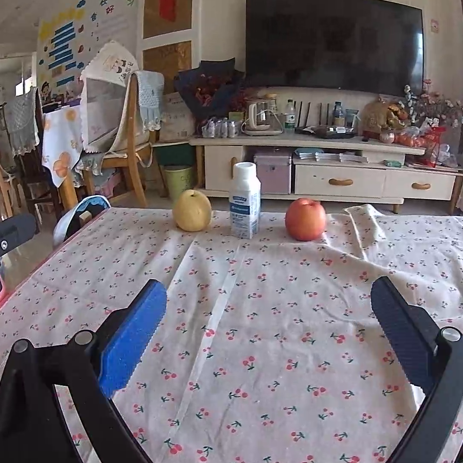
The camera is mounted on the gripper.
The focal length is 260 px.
**In a mirror-image copy of this photo, is the red apple to the right or left of the yellow fruit at (192, 212)?**
Left

**Pulling the red apple toward the side edge of the photo it's farthest from: left or right?**
Left

